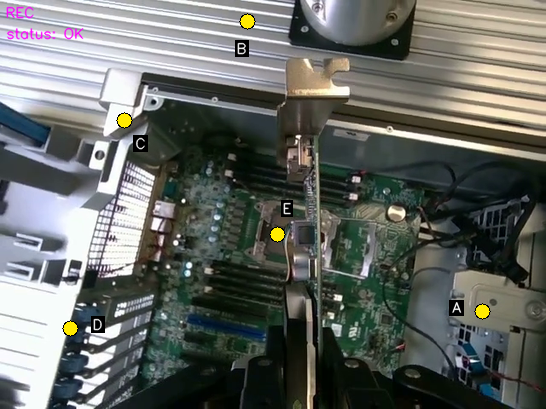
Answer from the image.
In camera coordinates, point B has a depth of 462 millimetres.
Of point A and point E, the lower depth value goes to point A.
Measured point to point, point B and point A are 447 millimetres apart.
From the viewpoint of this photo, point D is 275 millimetres away.
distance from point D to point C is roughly 177 millimetres
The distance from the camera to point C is 271 millimetres.
